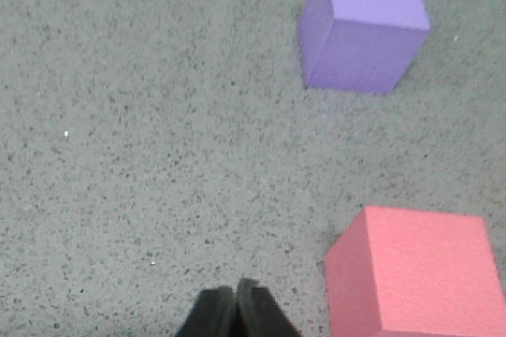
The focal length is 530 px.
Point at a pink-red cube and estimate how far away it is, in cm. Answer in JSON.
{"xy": [417, 301], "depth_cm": 22.4}
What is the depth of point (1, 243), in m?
0.266
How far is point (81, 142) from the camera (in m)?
0.304
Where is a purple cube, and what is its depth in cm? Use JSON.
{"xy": [364, 26], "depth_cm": 31.2}
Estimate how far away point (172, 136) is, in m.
0.317
